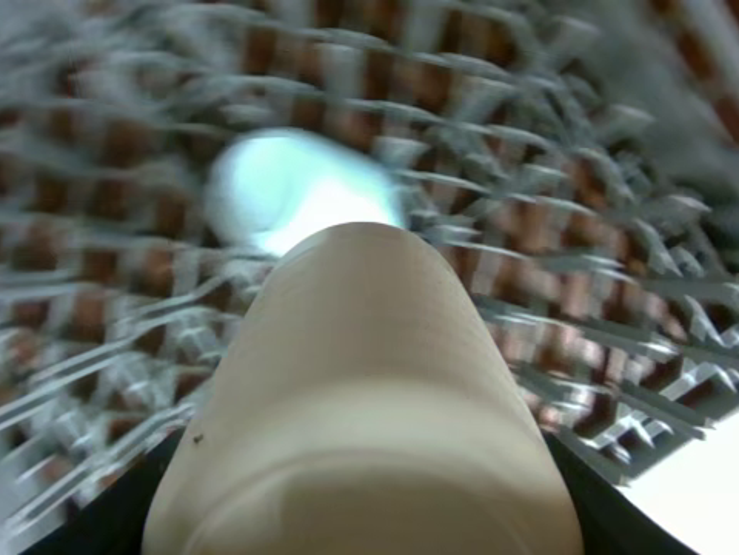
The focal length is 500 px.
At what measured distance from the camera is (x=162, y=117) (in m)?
0.32

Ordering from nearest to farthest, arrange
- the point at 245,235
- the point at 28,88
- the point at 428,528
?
1. the point at 428,528
2. the point at 245,235
3. the point at 28,88

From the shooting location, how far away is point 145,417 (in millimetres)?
323

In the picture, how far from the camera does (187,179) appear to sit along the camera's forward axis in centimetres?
32.0

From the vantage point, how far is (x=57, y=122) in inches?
12.26

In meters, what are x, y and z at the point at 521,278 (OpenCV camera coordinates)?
(0.100, 0.001, 0.333)

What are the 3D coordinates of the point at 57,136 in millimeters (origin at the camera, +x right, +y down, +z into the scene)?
(-199, -90, 313)

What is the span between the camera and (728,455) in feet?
1.16

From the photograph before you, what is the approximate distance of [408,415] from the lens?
0.06 m

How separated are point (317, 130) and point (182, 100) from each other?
0.293 ft

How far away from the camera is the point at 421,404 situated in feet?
0.21

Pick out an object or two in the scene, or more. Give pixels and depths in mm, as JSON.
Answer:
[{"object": "white cup", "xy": [364, 384], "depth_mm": 65}]

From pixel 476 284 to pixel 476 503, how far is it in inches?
10.77

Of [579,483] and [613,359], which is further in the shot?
[613,359]

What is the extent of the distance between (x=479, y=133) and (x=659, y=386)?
0.682 feet

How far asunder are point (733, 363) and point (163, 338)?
364mm

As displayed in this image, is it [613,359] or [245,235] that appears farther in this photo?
[613,359]

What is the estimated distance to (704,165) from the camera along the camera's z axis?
303 millimetres
